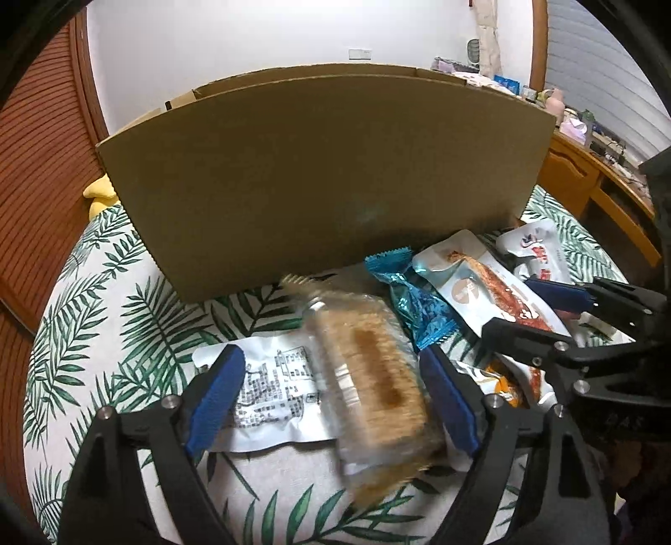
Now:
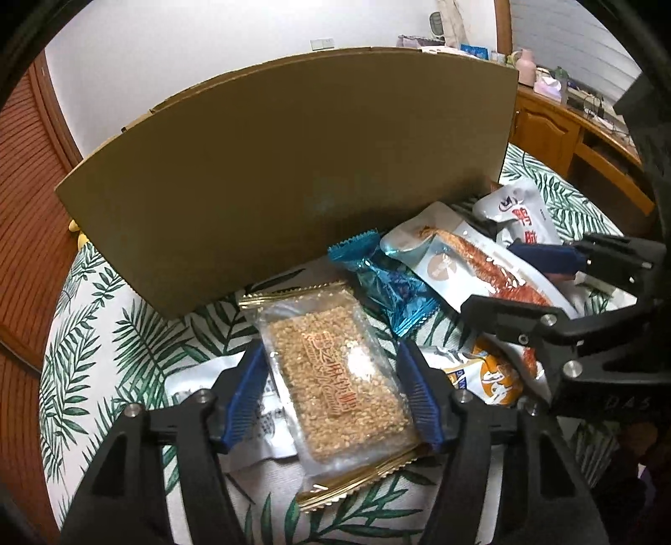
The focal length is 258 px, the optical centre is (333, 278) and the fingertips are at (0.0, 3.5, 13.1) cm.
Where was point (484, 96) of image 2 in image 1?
[524, 138]
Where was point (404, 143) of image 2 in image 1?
[440, 170]
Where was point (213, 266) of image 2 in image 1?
[246, 258]
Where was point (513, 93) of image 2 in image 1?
[549, 138]
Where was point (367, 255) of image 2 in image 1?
[400, 270]
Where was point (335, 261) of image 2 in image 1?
[370, 271]
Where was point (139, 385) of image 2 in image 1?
[146, 365]
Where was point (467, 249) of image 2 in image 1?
[490, 277]
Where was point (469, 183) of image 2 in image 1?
[496, 217]
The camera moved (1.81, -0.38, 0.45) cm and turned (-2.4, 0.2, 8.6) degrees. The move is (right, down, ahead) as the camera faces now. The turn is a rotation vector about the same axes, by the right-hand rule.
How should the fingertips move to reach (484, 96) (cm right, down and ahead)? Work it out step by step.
In image 1: (524, 138)
Lens distortion: too large to triangulate
Estimated depth ≈ 11.8 cm
Right of the camera ≈ 10.2 cm
Down from the camera ≈ -12.3 cm
Offset = (right, down, depth) − fingertips = (10.2, -12.3, 11.8) − (0.0, 3.5, 13.1) = (10.2, -15.8, -1.3) cm
Between the fingers? no
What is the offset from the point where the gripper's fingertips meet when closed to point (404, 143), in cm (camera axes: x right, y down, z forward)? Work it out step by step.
In image 1: (440, 170)
Lens distortion: too large to triangulate
Estimated depth ≈ 13.0 cm
Right of the camera ≈ 4.1 cm
Down from the camera ≈ -7.8 cm
Offset = (right, down, depth) − fingertips = (4.1, -7.8, 13.0) − (0.0, 3.5, 13.1) = (4.1, -11.3, -0.1) cm
Between the fingers? no
